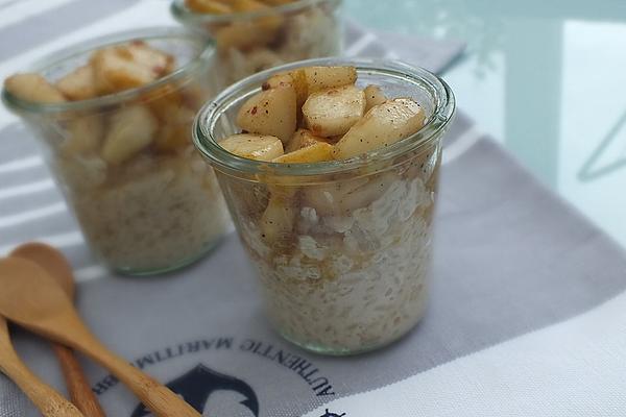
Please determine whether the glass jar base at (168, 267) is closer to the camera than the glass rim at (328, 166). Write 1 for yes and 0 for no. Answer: 0
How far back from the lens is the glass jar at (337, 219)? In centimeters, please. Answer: 36.0 cm.
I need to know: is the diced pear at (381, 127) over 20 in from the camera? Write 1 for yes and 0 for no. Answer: 0
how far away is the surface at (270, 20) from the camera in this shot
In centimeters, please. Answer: 48.1 cm from the camera.
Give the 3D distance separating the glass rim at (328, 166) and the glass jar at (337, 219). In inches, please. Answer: They're about 0.8 in apart.
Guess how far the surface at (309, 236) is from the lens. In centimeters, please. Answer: Estimated at 36.4 cm.
